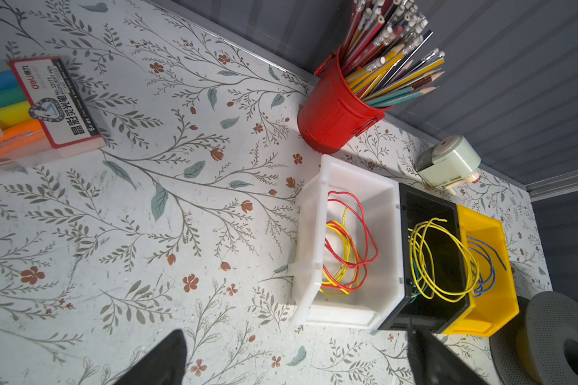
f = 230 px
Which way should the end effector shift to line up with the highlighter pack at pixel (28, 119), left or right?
left
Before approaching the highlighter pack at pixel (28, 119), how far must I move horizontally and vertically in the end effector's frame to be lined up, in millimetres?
left 248mm; up 60mm
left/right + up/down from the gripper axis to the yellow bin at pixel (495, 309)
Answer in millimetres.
right 329mm; down 224mm
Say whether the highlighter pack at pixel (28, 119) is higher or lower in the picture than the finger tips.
higher
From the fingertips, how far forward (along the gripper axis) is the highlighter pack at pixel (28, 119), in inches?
about 6.7in
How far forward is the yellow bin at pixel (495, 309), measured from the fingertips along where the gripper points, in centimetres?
about 20.8cm
